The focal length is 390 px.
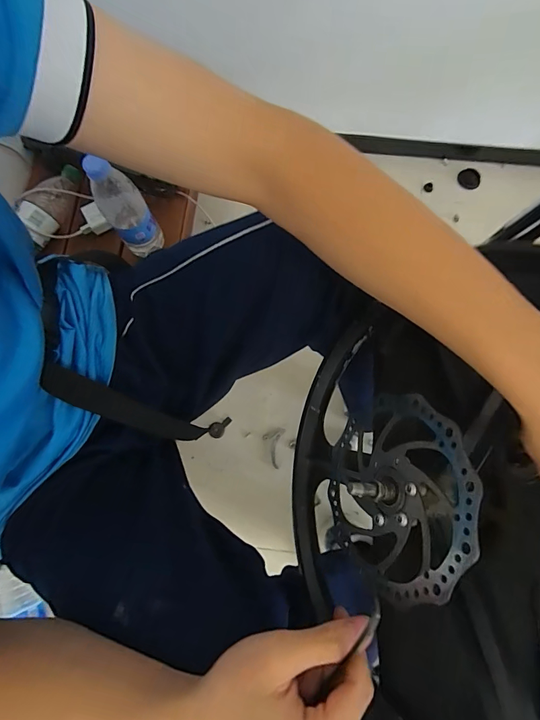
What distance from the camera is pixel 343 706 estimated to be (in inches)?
8.68

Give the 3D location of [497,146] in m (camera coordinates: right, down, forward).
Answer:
(0.534, -0.500, 0.892)

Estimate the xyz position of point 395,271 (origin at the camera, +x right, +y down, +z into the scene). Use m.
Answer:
(0.081, -0.057, 0.247)

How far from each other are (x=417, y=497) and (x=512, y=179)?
3.281 feet

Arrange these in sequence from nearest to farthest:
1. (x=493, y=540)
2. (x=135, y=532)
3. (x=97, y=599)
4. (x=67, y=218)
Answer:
(x=493, y=540) → (x=97, y=599) → (x=135, y=532) → (x=67, y=218)

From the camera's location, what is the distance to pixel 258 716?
0.22 metres

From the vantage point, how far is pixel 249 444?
2.614 feet

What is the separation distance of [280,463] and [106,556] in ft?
1.34

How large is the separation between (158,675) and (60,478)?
0.25m

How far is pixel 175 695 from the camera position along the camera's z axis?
0.833ft

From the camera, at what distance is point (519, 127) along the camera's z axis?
33.19 inches

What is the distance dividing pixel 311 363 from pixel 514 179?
0.71 meters

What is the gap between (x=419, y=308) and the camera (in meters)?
0.25

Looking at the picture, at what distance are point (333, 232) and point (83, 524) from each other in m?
0.41

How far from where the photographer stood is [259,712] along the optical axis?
21.9 centimetres

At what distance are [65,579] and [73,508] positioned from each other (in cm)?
7.0

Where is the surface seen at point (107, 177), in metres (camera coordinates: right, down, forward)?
(-0.215, -0.242, 0.517)

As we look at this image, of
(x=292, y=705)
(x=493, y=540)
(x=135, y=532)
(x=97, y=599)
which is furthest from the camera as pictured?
(x=135, y=532)

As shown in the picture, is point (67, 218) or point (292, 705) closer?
point (292, 705)

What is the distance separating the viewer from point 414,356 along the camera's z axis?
16.42 inches

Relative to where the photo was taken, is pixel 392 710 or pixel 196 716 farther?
pixel 392 710

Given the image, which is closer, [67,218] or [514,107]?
[67,218]

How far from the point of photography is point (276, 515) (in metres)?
0.73
